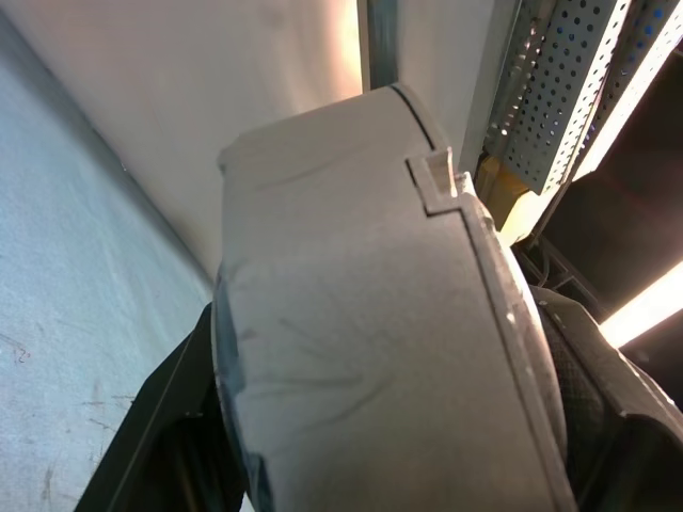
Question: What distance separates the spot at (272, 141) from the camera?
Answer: 7.8 centimeters or so.

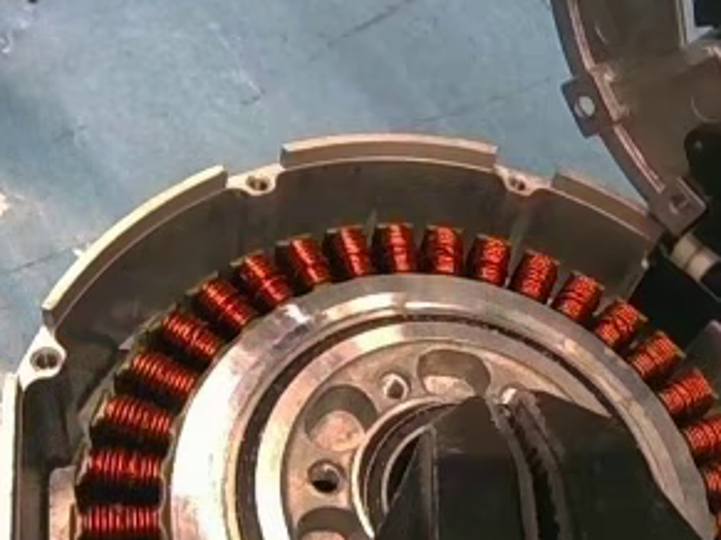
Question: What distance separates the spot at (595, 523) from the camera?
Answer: 7.0 centimeters or so.

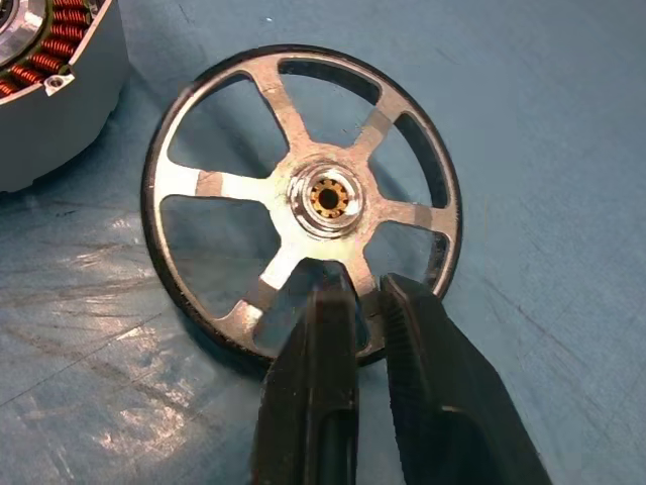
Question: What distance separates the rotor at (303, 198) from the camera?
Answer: 10.0 centimeters or so.

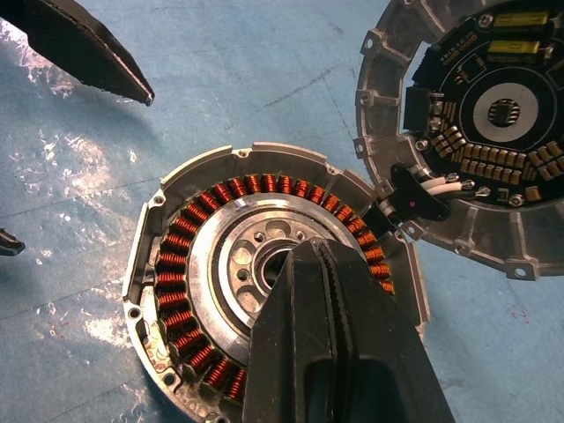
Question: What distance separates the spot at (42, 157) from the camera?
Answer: 14.1 centimeters or so.

